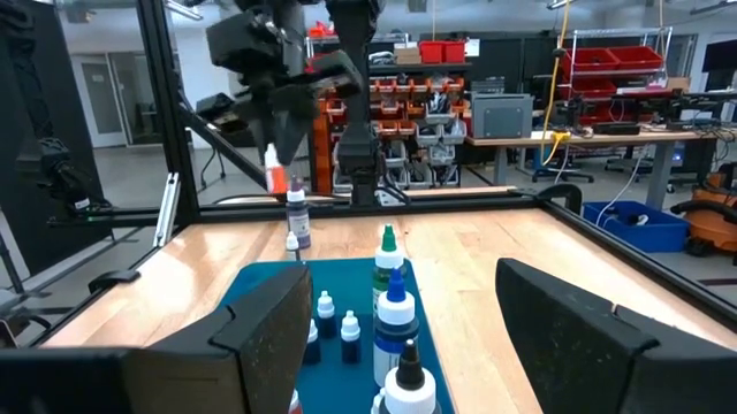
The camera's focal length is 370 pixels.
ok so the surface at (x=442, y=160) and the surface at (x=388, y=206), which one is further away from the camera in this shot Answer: The surface at (x=442, y=160).
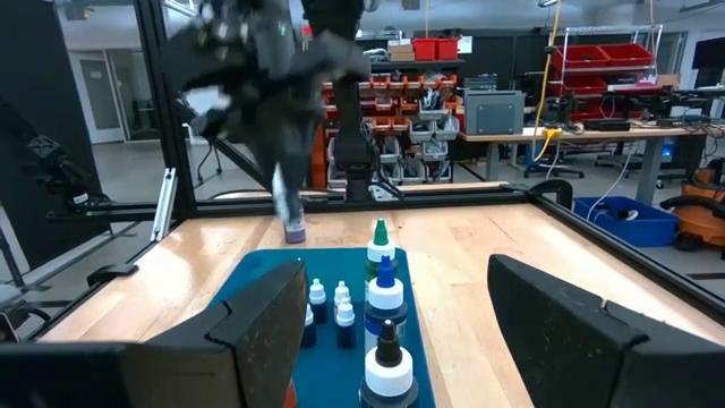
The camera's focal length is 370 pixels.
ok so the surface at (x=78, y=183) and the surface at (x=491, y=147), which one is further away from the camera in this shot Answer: The surface at (x=491, y=147).
